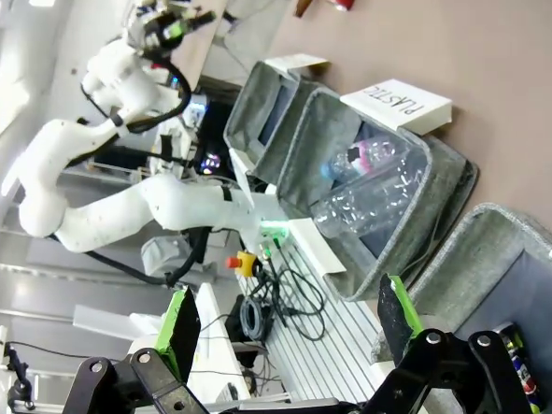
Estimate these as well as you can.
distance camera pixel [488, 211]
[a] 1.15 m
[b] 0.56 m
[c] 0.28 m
[c] 0.28 m

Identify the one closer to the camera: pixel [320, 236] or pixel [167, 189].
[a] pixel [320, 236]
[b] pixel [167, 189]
[a] pixel [320, 236]

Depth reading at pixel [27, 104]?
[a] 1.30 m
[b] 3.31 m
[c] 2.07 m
[b] 3.31 m

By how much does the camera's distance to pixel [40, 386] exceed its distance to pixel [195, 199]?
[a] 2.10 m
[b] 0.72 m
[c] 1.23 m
[c] 1.23 m

